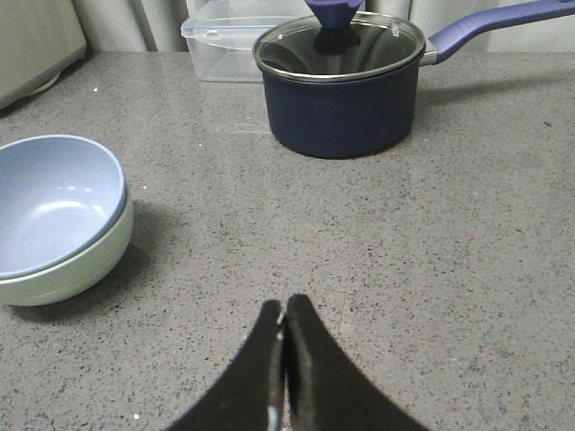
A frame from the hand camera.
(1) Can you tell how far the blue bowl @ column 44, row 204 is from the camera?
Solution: 0.392 metres.
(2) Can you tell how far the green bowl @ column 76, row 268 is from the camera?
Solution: 0.310 metres.
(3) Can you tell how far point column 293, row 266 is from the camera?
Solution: 0.355 metres.
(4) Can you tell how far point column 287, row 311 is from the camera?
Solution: 0.106 metres.
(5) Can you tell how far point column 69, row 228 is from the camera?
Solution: 0.382 metres.
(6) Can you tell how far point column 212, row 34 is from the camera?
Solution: 0.574 metres.
